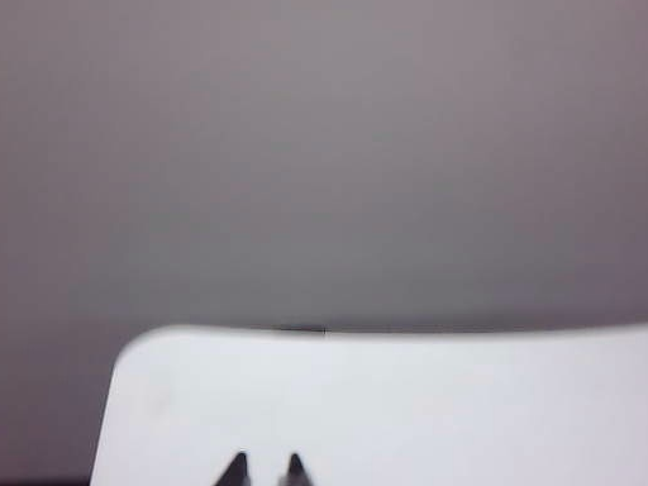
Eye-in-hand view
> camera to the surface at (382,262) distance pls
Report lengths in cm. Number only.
88.3
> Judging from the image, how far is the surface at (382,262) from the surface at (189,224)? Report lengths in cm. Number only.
29.6
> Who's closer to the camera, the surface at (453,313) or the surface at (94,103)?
surface at (94,103)
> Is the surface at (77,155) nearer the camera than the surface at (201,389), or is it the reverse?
surface at (201,389)
